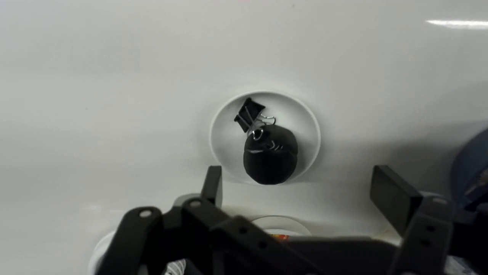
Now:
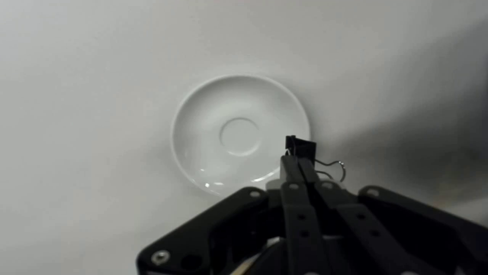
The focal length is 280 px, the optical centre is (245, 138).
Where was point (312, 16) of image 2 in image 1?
[354, 73]
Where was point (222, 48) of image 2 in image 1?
[279, 67]
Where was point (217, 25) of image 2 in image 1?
[284, 50]
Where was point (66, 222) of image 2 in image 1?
[91, 145]
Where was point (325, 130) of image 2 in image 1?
[325, 153]
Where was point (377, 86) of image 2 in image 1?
[375, 138]
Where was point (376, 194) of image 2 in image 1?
on the gripper
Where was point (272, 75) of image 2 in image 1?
[307, 101]
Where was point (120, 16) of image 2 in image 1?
[214, 12]
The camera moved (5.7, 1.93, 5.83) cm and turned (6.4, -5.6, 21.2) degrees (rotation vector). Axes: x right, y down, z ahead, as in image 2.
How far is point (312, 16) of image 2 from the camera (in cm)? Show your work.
Same point in image 1: (354, 73)
Lens distortion: small
With the camera's turn undone = (354, 73) rotated by (-6.4, 5.6, -21.2) degrees = (357, 63)
Shift in y = 63 − 16 = 47 px
Pixels from centre = 63 − 138 = -75 px
Depth = (focal length × move down − pixels from centre × move ahead) ÷ shift = (280 × 1.93 − (-75) × 5.83) ÷ 47 = (540.4 − (-437.25)) ÷ 47 = 977.65 ÷ 47 = 20.8 cm
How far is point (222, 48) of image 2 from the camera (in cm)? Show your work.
Same point in image 1: (279, 67)
Lens distortion: small
With the camera's turn undone = (279, 67) rotated by (-6.4, 5.6, -21.2) degrees = (283, 86)
Shift in x = 283 − 222 = 61 px
Pixels from centre = 283 − 245 = 38 px
Depth = (focal length × move right − pixels from centre × move ahead) ÷ shift = (280 × 5.7 − 38 × 5.83) ÷ 61 = (1596 − 221.54) ÷ 61 = 1374.46 ÷ 61 = 22.5 cm
